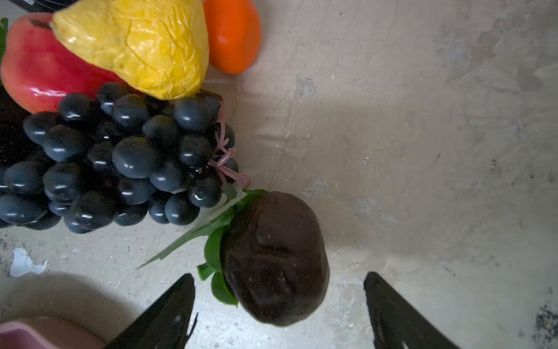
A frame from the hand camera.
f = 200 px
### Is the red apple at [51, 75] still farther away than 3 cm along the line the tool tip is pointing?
Yes.

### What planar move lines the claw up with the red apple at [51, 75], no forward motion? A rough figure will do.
Left 13 cm / up 8 cm.

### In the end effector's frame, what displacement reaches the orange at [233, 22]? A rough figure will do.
Left 3 cm / up 11 cm / forward 8 cm.

